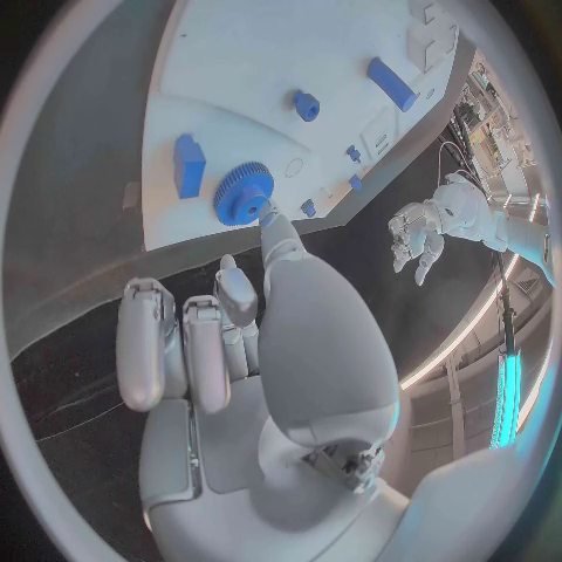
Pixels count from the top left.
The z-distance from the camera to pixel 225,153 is 4 inches.
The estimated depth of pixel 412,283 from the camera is 33 inches.
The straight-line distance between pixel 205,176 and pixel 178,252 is 3 inches.
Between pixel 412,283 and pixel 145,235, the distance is 50 inches.
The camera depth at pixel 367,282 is 37 inches.
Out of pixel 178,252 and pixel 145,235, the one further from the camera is pixel 178,252.
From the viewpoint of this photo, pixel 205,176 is 4 inches away.
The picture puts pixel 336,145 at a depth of 7 inches.
